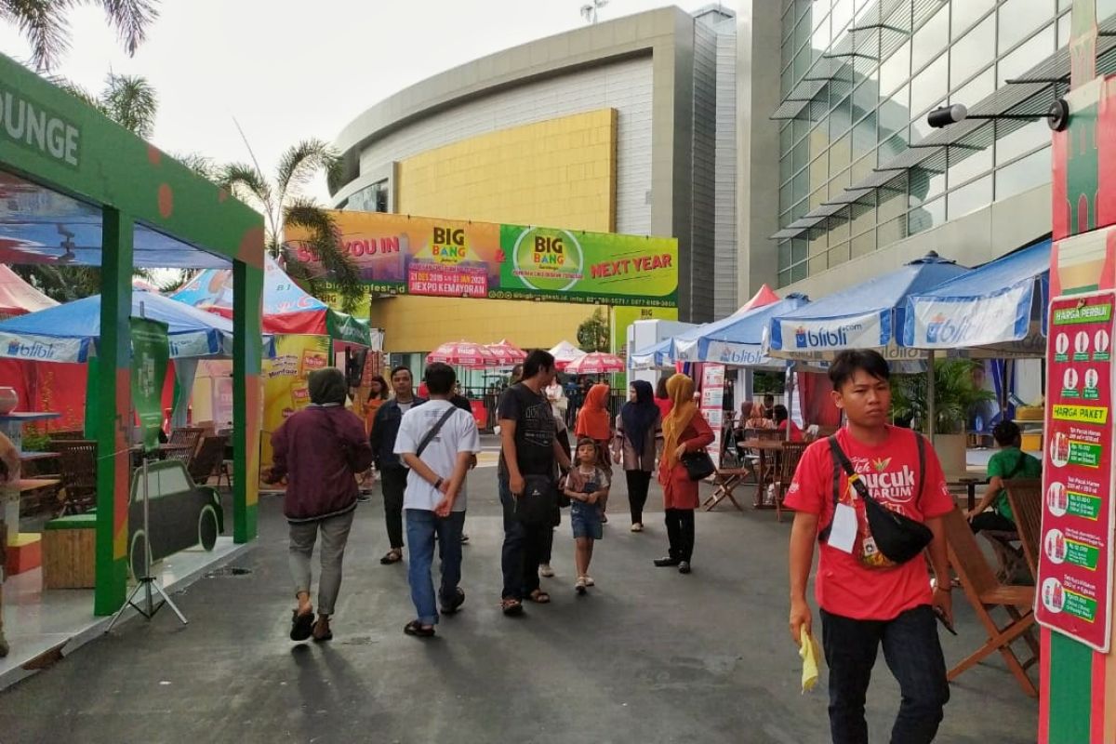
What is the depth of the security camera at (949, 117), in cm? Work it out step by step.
Endpoints: (927, 123), (966, 107)
Real span: about 22.5 cm
Span in the image = sqrt((966 - 927)^2 + (123 - 107)^2) = 42 px
Focal length: about 860 px
Depth = focal length * real span / span in the image = 860 * 22.5 / 42 = 460.7 cm
